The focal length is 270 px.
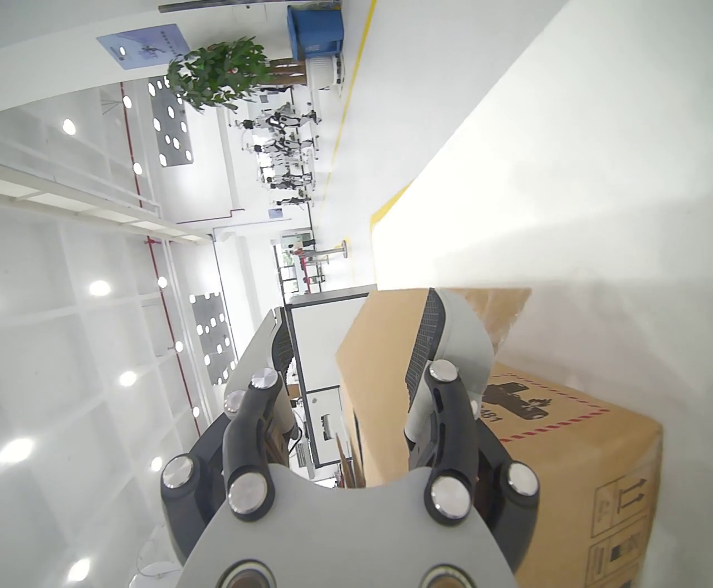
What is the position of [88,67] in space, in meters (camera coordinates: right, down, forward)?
(-2.784, -2.501, 2.517)

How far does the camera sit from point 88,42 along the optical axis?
2.216 metres

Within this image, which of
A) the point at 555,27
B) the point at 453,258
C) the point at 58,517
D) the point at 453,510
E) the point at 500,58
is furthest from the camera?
the point at 58,517

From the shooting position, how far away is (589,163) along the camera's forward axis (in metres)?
0.166

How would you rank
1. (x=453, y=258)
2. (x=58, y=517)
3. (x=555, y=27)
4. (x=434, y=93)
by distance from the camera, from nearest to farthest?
(x=555, y=27)
(x=453, y=258)
(x=434, y=93)
(x=58, y=517)

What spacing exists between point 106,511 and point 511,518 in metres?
6.209

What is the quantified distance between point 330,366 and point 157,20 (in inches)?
136.65

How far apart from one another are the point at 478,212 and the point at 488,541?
291mm

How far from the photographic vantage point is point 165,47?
246.1cm

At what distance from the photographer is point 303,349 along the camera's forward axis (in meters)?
1.061

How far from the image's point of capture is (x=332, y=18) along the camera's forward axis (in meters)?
2.480

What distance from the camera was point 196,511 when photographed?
0.068 meters

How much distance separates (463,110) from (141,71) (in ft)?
11.898

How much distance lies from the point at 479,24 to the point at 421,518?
152.7 centimetres

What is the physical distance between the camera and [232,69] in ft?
8.242

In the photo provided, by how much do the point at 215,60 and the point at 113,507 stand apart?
20.464 feet

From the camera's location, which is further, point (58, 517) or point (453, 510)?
point (58, 517)

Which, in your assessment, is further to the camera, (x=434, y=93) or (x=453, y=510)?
(x=434, y=93)

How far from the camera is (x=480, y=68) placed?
39.97 inches

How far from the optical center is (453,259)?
14.09 inches

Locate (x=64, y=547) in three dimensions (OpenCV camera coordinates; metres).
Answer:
(-3.724, 3.169, 3.154)

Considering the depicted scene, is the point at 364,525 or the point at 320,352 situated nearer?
the point at 364,525

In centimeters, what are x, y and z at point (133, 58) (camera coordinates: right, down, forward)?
(-225.7, -253.4, 252.7)
